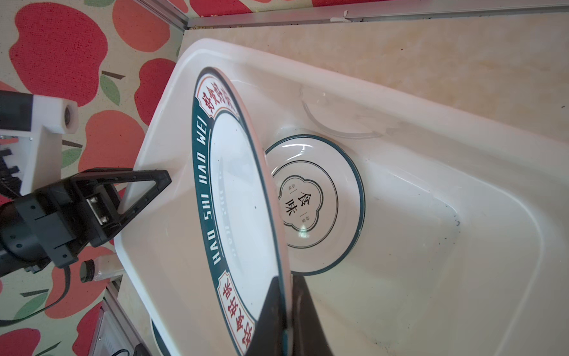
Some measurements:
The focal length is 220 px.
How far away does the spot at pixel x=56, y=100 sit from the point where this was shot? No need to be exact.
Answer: 197 mm or so.
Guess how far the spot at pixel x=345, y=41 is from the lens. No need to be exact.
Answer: The depth is 313 mm.
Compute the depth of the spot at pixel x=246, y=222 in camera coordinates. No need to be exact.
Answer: About 149 mm.
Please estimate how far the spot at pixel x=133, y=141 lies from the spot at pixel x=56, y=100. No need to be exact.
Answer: It's about 440 mm.
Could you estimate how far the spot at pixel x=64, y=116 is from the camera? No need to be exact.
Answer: The camera is 202 mm from the spot at pixel x=64, y=116.
